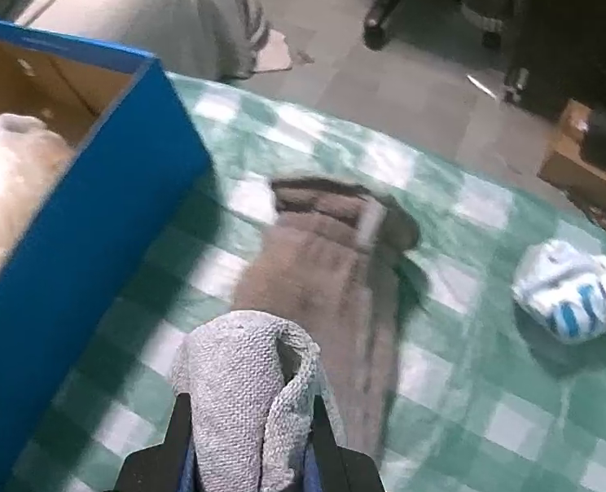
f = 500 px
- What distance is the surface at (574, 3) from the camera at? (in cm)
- ~79.6 cm
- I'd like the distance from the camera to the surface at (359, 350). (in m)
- ~0.252 m
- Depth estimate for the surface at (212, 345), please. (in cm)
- ~11.1 cm
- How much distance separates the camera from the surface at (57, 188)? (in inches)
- ~9.1 in
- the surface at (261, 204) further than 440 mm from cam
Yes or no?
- no
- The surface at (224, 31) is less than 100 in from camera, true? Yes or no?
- yes
